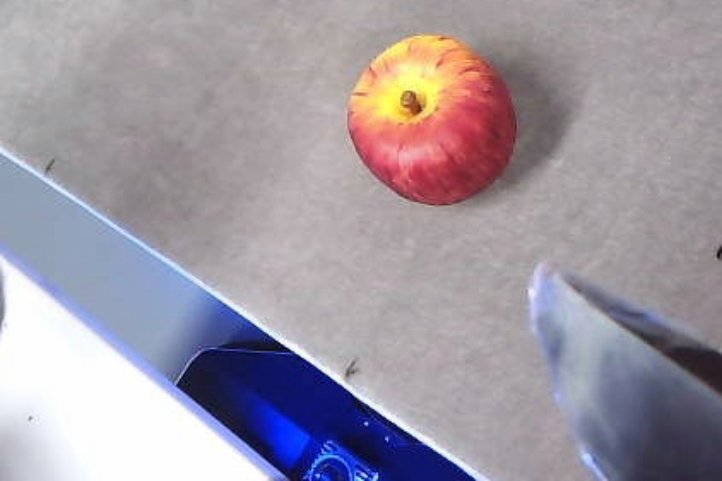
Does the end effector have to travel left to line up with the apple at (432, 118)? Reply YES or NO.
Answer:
NO
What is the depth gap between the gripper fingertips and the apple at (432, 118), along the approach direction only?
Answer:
180mm
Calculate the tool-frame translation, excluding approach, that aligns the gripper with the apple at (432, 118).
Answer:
right 65mm, then down 35mm
